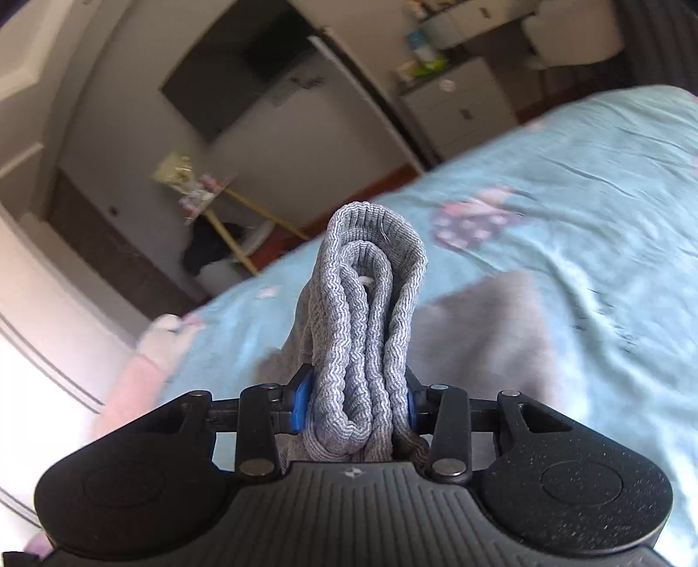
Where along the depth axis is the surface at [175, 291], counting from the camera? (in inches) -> 108.4 in.
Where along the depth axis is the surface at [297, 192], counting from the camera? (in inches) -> 78.7 in.
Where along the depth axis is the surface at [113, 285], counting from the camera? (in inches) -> 110.6 in.
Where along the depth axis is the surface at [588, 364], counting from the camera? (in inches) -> 8.2 in.
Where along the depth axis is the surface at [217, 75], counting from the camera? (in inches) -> 55.1 in.
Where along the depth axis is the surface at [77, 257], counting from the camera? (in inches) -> 99.4 in.
